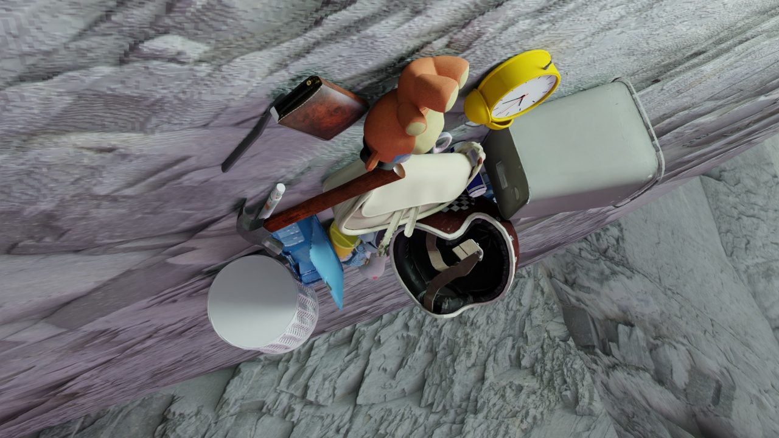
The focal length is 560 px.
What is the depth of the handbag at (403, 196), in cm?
88.6
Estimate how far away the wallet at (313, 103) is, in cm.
64.0
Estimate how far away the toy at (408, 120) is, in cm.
67.1
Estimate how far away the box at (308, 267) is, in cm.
102.3
